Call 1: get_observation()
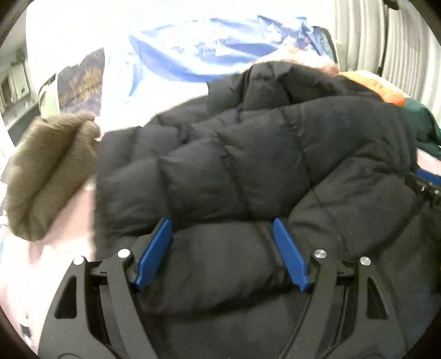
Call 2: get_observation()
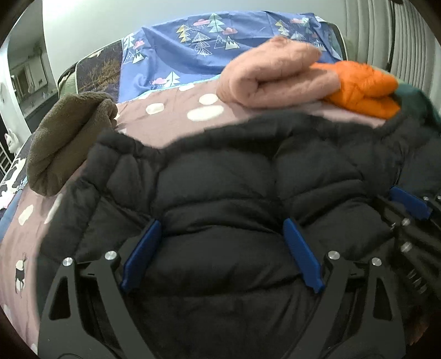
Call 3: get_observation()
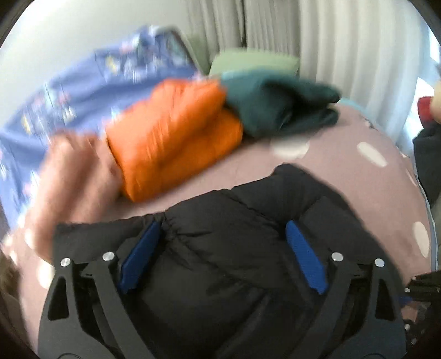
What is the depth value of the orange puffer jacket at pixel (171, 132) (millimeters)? 218 millimeters.
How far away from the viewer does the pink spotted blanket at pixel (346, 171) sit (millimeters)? 206 millimeters.
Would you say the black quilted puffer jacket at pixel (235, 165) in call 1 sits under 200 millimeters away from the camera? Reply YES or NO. YES.
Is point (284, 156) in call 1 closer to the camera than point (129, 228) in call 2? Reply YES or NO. NO.
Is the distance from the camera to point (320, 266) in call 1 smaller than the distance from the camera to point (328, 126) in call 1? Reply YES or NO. YES.
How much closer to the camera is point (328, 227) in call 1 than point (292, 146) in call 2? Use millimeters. 38 millimeters.
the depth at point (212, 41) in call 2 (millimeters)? 735 millimeters.
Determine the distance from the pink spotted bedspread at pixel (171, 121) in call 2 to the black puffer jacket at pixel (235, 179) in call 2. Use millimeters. 226 millimeters.
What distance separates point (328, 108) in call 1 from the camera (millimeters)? 124 millimeters.
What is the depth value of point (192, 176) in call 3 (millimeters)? 254 millimeters.
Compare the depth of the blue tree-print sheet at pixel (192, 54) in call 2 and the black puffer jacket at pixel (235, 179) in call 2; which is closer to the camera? The black puffer jacket.
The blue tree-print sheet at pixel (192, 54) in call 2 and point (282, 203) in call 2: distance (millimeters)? 976 millimeters.
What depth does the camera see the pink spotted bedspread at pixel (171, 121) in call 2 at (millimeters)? 292 millimeters.
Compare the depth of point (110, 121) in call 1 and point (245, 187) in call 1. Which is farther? Point (110, 121) in call 1.
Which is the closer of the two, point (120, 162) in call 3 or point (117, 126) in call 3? Point (120, 162) in call 3.
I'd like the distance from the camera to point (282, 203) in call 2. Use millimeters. 118 millimeters.
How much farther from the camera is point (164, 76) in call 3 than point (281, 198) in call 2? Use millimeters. 682 millimeters.
